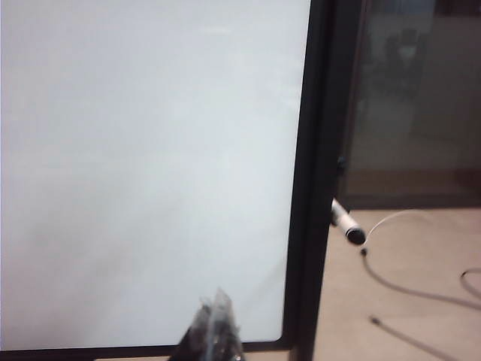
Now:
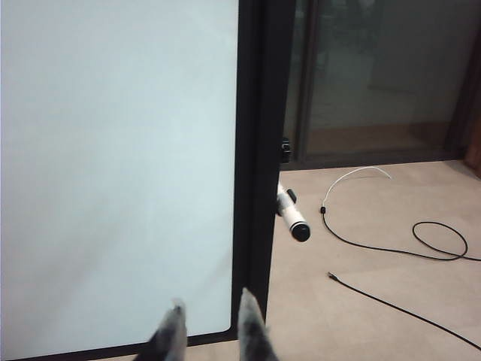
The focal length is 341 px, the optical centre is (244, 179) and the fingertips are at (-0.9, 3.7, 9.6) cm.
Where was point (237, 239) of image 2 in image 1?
[292, 247]
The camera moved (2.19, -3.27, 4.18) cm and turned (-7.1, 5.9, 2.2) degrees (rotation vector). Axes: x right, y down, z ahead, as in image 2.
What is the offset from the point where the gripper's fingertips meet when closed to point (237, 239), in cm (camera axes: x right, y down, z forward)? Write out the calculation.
Same point in image 1: (292, 247)
Lens distortion: small
Without the rotation = (292, 247) rotated by (7.1, -5.9, -2.2) degrees = (258, 202)
Disparity in y = 202 − 239 = -37 px
Pixels from centre = 202 − 179 = 23 px
Depth = (focal length × move down − pixels from centre × move ahead) / disparity = (341 × (-3.27) − 23 × 4.18) / (-37) = (-1115.07 − 96.14) / (-37) = -1211.21 / (-37) = 32.7 cm
Right of the camera = (x − centre x) × depth / focal length = (237 − 244) × 32.7 / 341 = -0.7 cm
Down from the camera = (y − centre y) × depth / focal length = (239 − 179) × 32.7 / 341 = 5.8 cm
From the fingertips = (right, down, depth) − fingertips = (-0.7, 5.8, 32.7) − (-0.9, 3.7, 9.6) = (0.2, 2.1, 23.1) cm
Between the fingers? no
